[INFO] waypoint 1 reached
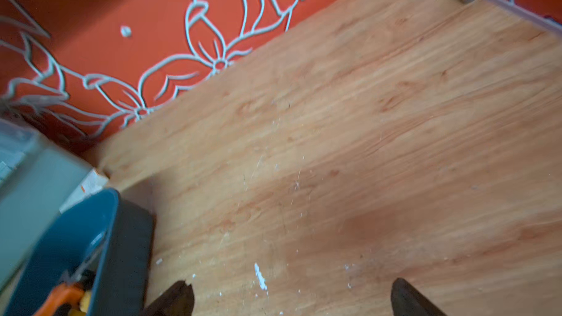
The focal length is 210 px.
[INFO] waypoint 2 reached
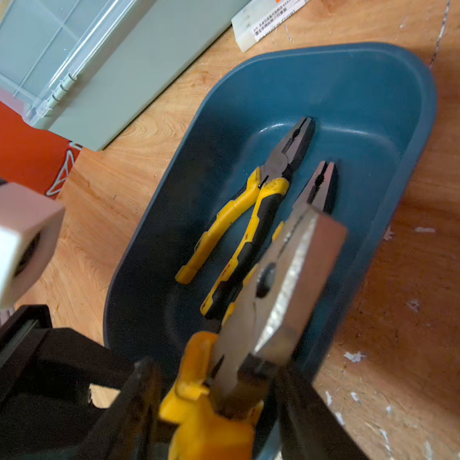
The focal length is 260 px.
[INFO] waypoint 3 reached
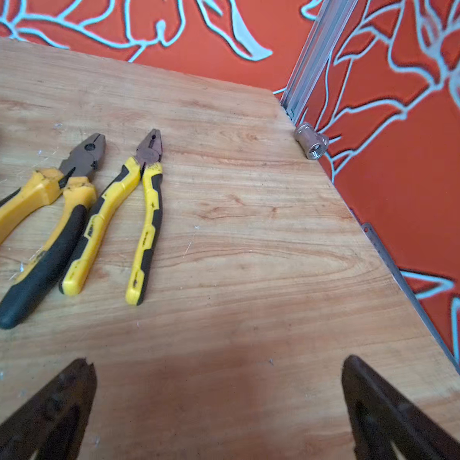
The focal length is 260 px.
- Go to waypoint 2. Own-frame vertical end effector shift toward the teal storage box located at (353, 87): up
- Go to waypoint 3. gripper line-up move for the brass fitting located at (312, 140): 0.126 meters right / 0.028 meters up
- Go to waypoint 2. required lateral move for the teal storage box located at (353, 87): right
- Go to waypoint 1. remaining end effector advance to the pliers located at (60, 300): 0.096 meters
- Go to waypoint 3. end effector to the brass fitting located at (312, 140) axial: 0.295 meters
